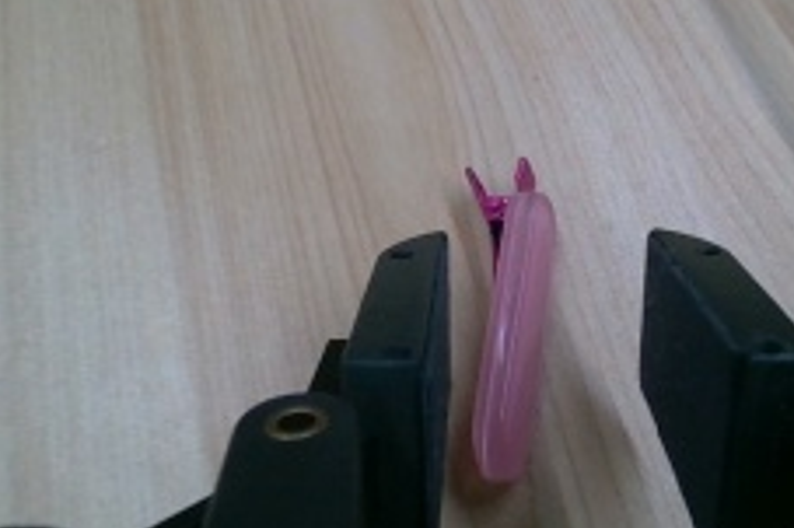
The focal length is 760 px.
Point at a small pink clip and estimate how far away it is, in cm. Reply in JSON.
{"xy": [519, 215], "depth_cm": 12.6}
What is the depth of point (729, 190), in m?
0.140
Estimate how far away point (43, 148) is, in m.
0.135
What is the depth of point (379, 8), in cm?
15.6
